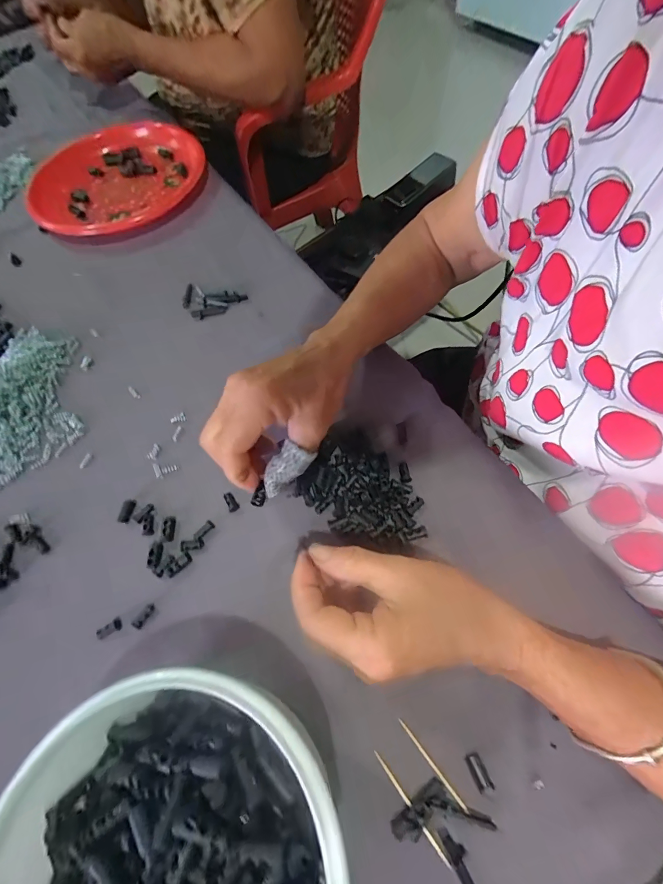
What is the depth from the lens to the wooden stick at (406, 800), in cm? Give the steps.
Opposite edges: (377, 750), (452, 869)
True size across the line of sight ≈ 8.0 cm
Apparent size = √((452 - 377)² + (869 - 750)²) = 141 px
Focal length ≈ 370 px
Distance = focal length × true size / apparent size = 370 × 8.0 / 141 = 21.0 cm
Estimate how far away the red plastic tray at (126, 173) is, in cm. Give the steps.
Opposite edges: (30, 217), (201, 148)
True size across the line of sight ≈ 24.7 cm
Apparent size = √((201 - 30)² + (217 - 148)²) = 184 px
Distance = focal length × true size / apparent size = 370 × 24.7 / 184 = 49.7 cm
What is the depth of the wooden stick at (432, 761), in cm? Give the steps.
Opposite edges: (399, 719), (468, 813)
True size across the line of sight ≈ 6.9 cm
Apparent size = √((468 - 399)² + (813 - 719)²) = 117 px
Distance = focal length × true size / apparent size = 370 × 6.9 / 117 = 21.8 cm
